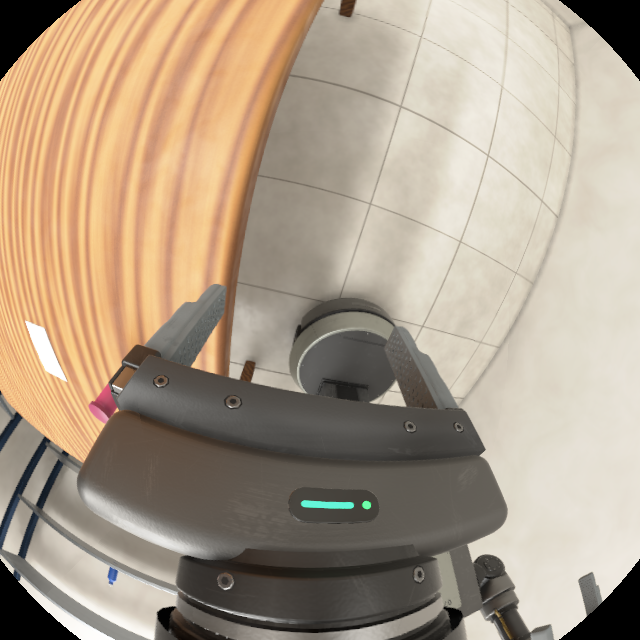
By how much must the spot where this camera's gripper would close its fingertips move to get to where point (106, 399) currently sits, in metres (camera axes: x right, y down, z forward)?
(-0.222, 0.086, 0.023)

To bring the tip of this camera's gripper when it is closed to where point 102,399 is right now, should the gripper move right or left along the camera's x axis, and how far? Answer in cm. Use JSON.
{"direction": "left", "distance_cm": 22.6}

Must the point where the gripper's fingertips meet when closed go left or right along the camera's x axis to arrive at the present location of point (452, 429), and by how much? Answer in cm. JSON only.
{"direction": "right", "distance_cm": 5.0}

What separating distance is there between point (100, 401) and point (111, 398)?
0.014m

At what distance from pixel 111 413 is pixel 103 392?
0.081 ft

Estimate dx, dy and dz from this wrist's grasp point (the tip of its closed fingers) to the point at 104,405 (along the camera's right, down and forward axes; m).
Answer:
(-0.221, 0.091, 0.017)

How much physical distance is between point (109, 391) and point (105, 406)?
19mm

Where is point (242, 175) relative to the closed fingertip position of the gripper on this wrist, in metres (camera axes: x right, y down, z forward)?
(-0.055, -0.113, 0.006)

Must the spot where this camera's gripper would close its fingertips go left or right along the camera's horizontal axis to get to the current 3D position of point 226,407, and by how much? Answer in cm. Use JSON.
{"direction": "left", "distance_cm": 1.7}

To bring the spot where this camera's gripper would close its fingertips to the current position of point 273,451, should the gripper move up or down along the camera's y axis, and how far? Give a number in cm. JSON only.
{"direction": "down", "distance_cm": 3.1}

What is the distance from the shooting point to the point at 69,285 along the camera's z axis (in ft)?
0.605

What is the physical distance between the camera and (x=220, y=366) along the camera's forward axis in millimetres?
250

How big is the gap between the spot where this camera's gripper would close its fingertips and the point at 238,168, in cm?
13.0

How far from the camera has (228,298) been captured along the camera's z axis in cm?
21.6

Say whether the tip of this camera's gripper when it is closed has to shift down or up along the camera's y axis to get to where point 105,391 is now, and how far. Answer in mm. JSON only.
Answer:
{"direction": "down", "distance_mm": 79}

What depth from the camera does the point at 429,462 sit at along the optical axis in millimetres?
53

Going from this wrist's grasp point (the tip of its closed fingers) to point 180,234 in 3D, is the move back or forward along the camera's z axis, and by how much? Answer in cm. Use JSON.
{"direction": "forward", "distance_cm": 2.2}

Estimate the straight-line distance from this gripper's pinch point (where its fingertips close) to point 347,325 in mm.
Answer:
801

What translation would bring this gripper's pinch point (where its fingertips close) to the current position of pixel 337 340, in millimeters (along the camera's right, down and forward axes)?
(76, 83, 809)

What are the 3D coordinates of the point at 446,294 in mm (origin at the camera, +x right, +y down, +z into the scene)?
(672, -135, 1154)
